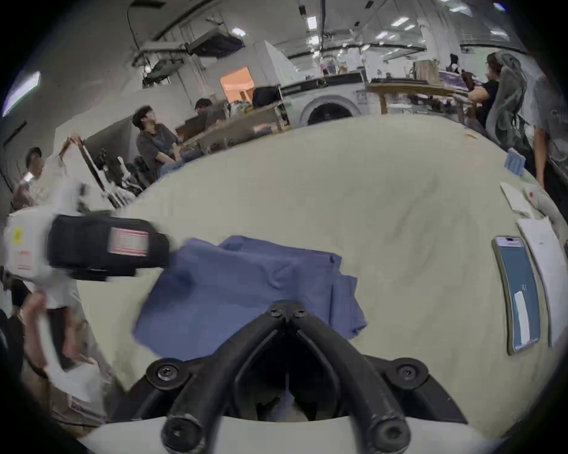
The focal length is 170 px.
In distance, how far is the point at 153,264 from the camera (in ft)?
0.469

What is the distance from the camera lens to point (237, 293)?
0.588ft

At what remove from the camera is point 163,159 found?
1.368 meters

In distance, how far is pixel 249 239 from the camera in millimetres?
241

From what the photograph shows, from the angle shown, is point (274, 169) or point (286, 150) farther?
point (286, 150)

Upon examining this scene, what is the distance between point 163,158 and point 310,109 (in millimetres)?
1435

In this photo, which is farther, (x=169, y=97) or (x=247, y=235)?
(x=169, y=97)

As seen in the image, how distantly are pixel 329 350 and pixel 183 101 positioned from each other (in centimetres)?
688.4

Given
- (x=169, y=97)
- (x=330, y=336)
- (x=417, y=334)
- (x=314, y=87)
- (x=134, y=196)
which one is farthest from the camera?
(x=169, y=97)

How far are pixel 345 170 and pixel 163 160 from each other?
5.834ft

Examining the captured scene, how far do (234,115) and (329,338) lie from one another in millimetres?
1485

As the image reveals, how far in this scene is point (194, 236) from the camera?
12.15 inches

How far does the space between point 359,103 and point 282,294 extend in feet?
4.230

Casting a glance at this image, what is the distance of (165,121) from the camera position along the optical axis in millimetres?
3762

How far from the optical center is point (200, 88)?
13.357 feet

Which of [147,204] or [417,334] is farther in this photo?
[147,204]

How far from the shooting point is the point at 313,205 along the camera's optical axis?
27.0 centimetres

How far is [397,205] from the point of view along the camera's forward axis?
0.698 ft

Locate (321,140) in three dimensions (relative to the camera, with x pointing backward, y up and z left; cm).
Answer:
(-53.1, 29.2, -12.8)

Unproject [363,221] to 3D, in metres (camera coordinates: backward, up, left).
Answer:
(-0.212, 0.007, -0.105)

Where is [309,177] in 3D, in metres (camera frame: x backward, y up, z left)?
(-0.346, 0.103, -0.053)

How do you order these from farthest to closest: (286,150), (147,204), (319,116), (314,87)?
1. (319,116)
2. (314,87)
3. (147,204)
4. (286,150)

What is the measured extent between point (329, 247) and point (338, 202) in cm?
8.9
